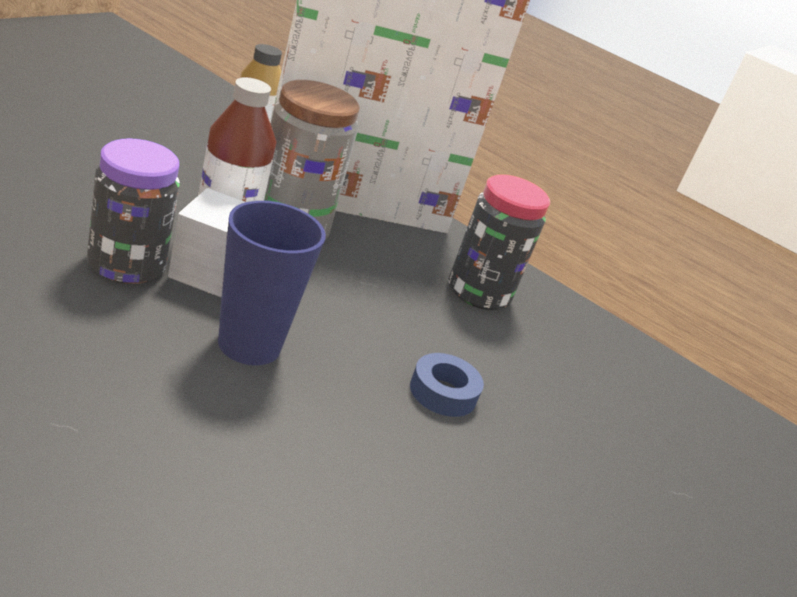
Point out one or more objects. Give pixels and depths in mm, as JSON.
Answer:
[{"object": "jar", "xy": [132, 211], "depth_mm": 693}]

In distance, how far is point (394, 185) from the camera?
0.933 m

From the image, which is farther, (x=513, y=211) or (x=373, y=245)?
(x=373, y=245)

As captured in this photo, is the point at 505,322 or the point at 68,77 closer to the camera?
the point at 505,322

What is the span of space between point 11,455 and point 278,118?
0.382m

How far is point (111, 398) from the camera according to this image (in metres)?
0.624

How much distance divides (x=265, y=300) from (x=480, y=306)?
268 millimetres

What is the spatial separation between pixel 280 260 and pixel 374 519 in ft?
0.633

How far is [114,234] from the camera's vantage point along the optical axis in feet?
2.313

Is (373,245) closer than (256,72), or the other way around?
(373,245)

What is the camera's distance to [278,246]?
2.297 feet

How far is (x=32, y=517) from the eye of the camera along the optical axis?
525 millimetres

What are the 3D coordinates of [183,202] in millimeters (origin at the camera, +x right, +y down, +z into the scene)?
(-212, -95, 872)

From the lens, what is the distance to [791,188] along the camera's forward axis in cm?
335.8

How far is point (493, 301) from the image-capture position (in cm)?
85.1

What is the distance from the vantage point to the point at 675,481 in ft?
2.373

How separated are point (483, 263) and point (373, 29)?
9.65 inches

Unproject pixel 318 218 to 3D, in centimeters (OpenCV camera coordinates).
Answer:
(-7.6, -7.6, 84.6)
